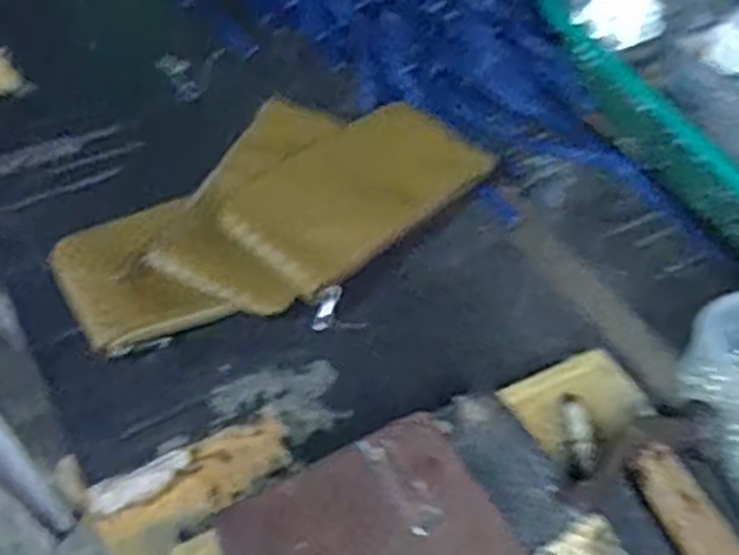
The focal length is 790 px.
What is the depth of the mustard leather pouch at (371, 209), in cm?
60.7
